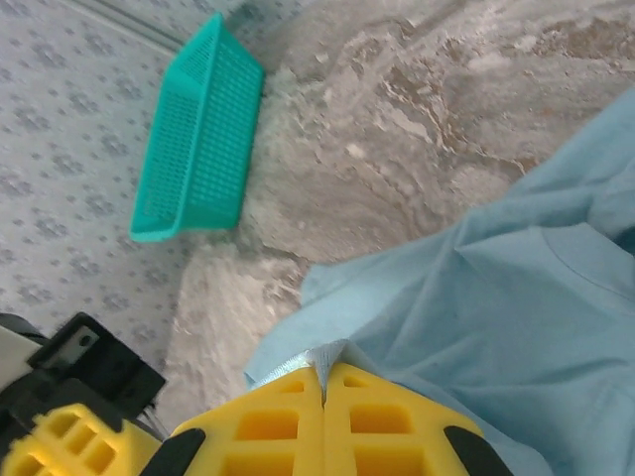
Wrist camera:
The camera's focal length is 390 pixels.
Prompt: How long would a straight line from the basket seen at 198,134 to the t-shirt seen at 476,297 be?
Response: My estimate is 17.1in.

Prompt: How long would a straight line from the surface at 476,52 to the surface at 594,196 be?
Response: My estimate is 7.4in.

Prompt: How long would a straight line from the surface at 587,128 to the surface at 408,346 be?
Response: My estimate is 6.9in.

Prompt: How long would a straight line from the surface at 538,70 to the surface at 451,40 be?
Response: My estimate is 3.9in.

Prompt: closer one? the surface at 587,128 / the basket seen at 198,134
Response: Looks like the surface at 587,128.

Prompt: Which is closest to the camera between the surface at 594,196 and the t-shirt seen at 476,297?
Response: The surface at 594,196, I think.

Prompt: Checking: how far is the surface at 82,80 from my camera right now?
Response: 27.3in.

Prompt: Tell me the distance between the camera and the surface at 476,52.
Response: Maybe 13.1in.

